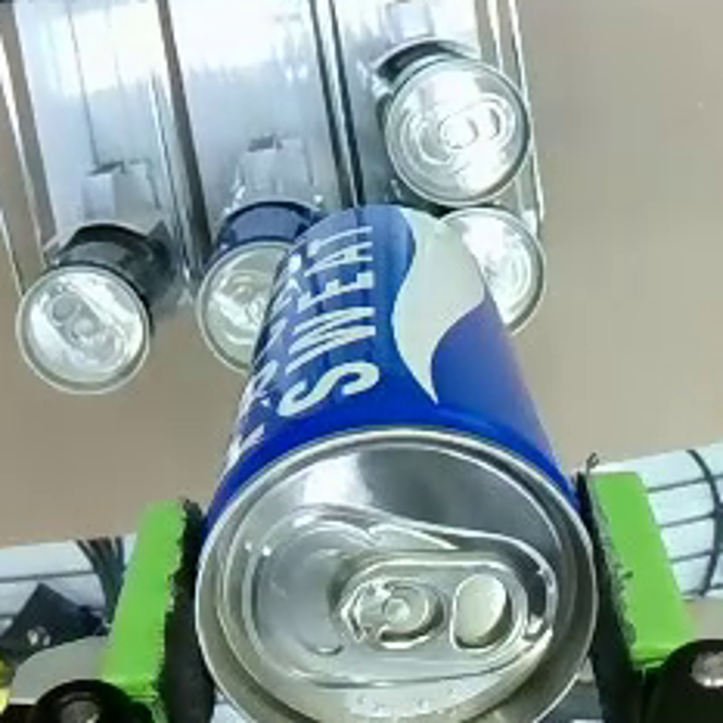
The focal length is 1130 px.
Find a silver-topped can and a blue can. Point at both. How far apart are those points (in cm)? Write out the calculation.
Silver-topped can: pixel (448, 107), depth: about 38.5 cm
Blue can: pixel (398, 575), depth: about 13.0 cm
Gap across the image: about 8.8 cm
Depth gap = 38.5 - 13.0 = 25.5 cm
Total distance = sqrt(gap across the image^2 + depth gap^2) = sqrt(8.8^2 + 25.5^2) = 27.0 cm
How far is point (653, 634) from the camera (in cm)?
11.1
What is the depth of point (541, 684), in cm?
13.1
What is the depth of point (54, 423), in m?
0.561
